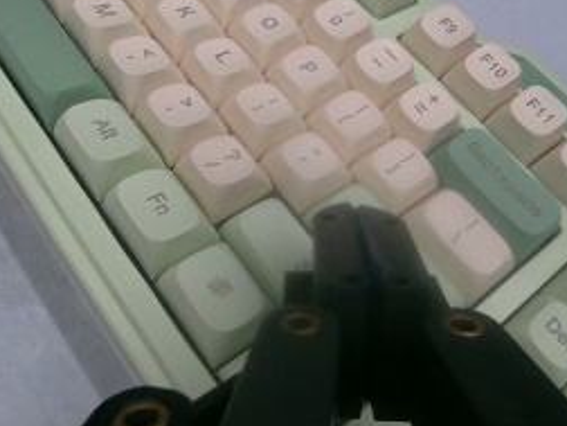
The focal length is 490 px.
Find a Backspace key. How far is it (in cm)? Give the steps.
Position in the image: (496, 190)
Edges: (450, 140), (545, 239)
Size in pixels = √((545 - 450)² + (239 - 140)²) = 137 px
Actual size ≈ 3.5 cm
Depth = focal length · actual size / size in pixels = 490 · 3.5 / 137 = 12.5 cm
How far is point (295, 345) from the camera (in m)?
0.07
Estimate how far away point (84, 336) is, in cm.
11.7
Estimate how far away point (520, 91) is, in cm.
14.5
